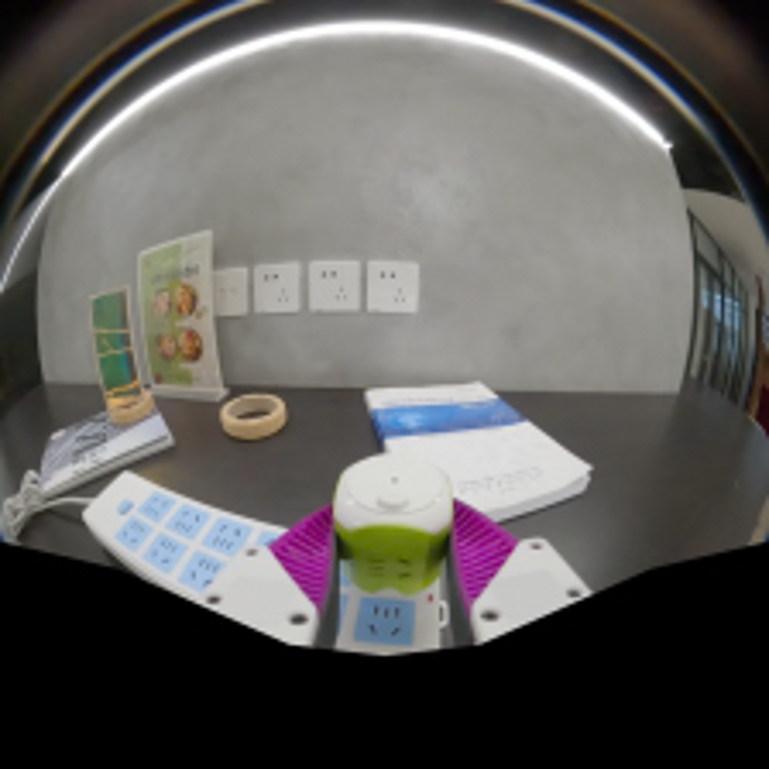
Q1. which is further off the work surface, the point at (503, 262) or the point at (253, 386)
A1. The point at (503, 262)

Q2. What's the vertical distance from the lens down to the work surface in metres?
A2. 0.215 m

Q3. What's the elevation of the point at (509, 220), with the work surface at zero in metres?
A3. 0.332 m

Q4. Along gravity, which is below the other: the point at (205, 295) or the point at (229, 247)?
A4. The point at (205, 295)

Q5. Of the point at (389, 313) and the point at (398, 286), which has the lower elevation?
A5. The point at (389, 313)

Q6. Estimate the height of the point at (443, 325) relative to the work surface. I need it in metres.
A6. 0.123 m

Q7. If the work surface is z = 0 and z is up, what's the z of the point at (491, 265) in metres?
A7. 0.239 m

